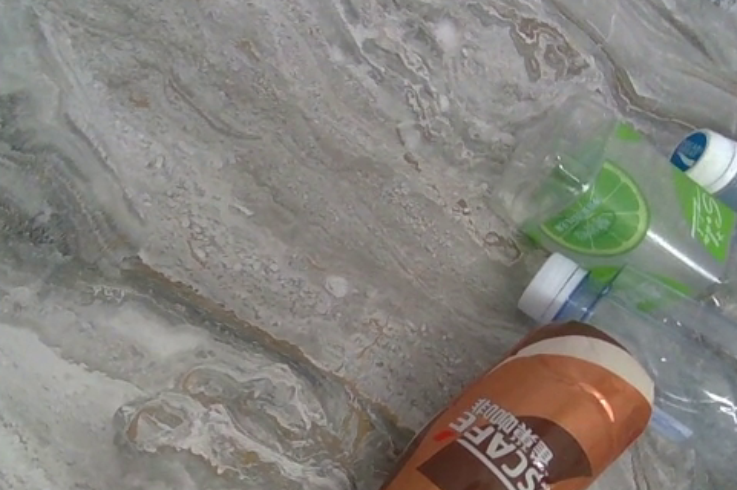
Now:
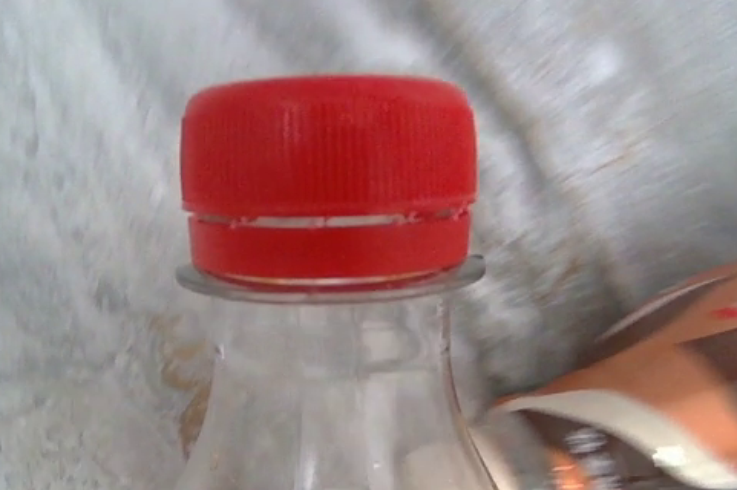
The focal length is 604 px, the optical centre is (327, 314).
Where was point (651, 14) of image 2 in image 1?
[360, 239]
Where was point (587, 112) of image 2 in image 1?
[334, 320]
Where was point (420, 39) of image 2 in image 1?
[194, 326]
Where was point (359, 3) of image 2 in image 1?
[146, 323]
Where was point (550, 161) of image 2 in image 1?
[317, 363]
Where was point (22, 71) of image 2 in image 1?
out of view
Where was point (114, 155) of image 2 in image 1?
[8, 480]
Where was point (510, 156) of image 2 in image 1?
[285, 372]
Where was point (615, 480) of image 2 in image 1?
out of view
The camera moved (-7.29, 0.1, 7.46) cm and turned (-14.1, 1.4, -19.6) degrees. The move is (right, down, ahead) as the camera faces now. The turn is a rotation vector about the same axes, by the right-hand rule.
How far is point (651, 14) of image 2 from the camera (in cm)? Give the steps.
Same point in image 1: (360, 239)
Lens distortion: small
Corrected for the turn = (360, 239) rotated by (14.1, -1.4, 19.6) degrees = (398, 98)
Disparity in x = 398 - 651 = -253 px
Pixels from centre = 398 - 327 = 71 px
Depth = (focal length * move right - pixels from centre * move ahead) / disparity = (604 * (-7.29) - 71 * 7.46) / (-253) = (-4403.16 - 529.66) / (-253) = -4932.82 / (-253) = 19.5 cm
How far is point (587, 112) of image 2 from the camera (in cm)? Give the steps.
Same point in image 1: (334, 320)
Lens distortion: small
Corrected for the turn = (334, 320) rotated by (14.1, -1.4, 19.6) degrees = (343, 171)
Disparity in x = 343 - 587 = -244 px
Pixels from centre = 343 - 327 = 16 px
Depth = (focal length * move right - pixels from centre * move ahead) / disparity = (604 * (-7.29) - 16 * 7.46) / (-244) = (-4403.16 - 119.36) / (-244) = -4522.52 / (-244) = 18.5 cm
